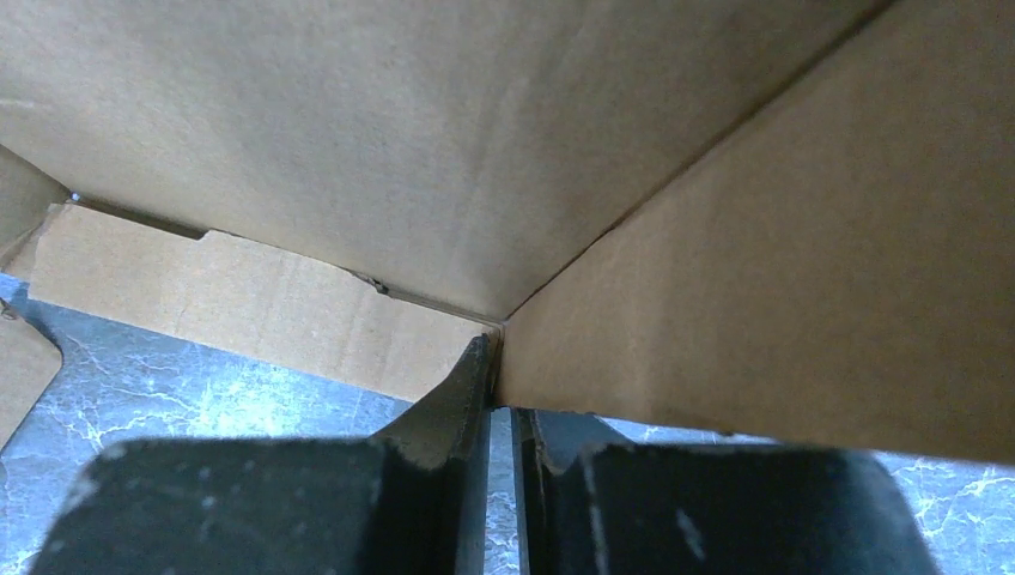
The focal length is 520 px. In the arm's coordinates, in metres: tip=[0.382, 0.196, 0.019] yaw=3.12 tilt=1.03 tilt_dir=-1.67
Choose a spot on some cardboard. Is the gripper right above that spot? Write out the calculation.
Cardboard: at (788, 308)
Where the gripper would land: (499, 347)
Gap right in the picture: about 0.014 m
Gap up in the picture: about 0.000 m
Picture right, in the arm's axes = (cos(yaw), sin(yaw)) = (cos(3.12), sin(3.12)) = (-1.000, 0.022)
Picture up, in the arm's axes = (-sin(yaw), cos(yaw)) = (-0.022, -1.000)
Move = gap right * picture right + gap up * picture up = 0.014 * (-1.000, 0.022) + 0.000 * (-0.022, -1.000) = (-0.014, 0.000) m
Target = tip + move = (0.382, 0.196) + (-0.014, 0.000) = (0.368, 0.196) m
Distance to move = sqrt((-0.014)^2 + 0.000^2) = 0.014 m
Lined up (within 0.02 m)? 0.014 < 0.02, so yes
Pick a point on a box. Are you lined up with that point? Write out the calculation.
Box: at (681, 188)
Where the gripper would land: (499, 347)
Gap right in the picture: about 0.014 m
Gap up in the picture: about 0.019 m
Picture right, in the arm's axes = (cos(yaw), sin(yaw)) = (cos(3.12), sin(3.12)) = (-1.000, 0.022)
Picture up, in the arm's axes = (-sin(yaw), cos(yaw)) = (-0.022, -1.000)
Move = gap right * picture right + gap up * picture up = 0.014 * (-1.000, 0.022) + 0.019 * (-0.022, -1.000) = (-0.014, -0.019) m
Target = tip + move = (0.382, 0.196) + (-0.014, -0.019) = (0.368, 0.177) m
Distance to move = sqrt((-0.014)^2 + (-0.019)^2) = 0.024 m
Lined up (within 0.02 m)? 0.024 >= 0.02, so no
